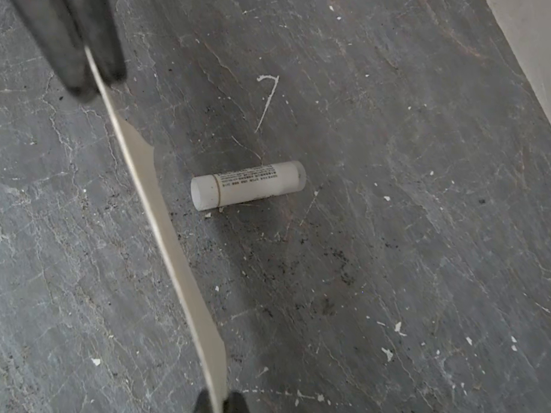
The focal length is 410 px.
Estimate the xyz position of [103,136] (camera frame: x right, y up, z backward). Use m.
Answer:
(-0.140, 0.053, -0.308)

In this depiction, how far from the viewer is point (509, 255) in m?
0.458

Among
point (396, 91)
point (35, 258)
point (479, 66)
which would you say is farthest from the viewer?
point (479, 66)

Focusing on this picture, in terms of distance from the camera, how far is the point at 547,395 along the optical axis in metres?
0.421

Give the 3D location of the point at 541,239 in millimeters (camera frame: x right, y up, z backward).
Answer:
(283, -31, -485)

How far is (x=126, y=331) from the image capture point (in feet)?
0.911

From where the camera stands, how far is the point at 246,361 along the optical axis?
308 millimetres

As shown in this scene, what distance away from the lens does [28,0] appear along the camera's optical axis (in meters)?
0.062

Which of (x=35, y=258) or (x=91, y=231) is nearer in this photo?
(x=35, y=258)

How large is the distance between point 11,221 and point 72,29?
251mm

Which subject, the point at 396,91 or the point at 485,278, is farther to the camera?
the point at 396,91

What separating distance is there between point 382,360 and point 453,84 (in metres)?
0.323

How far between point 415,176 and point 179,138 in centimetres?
24.7

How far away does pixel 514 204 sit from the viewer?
0.486 m

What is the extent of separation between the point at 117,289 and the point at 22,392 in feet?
0.262

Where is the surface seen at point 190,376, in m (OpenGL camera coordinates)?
(-0.062, -0.112, -0.289)

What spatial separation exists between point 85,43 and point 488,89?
22.13 inches

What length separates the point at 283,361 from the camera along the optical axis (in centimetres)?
32.0

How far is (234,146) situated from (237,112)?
0.034 metres

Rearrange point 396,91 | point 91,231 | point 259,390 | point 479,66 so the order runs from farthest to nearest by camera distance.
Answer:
point 479,66 → point 396,91 → point 259,390 → point 91,231

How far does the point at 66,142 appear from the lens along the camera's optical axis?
29.5 cm

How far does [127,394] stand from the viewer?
10.54 inches
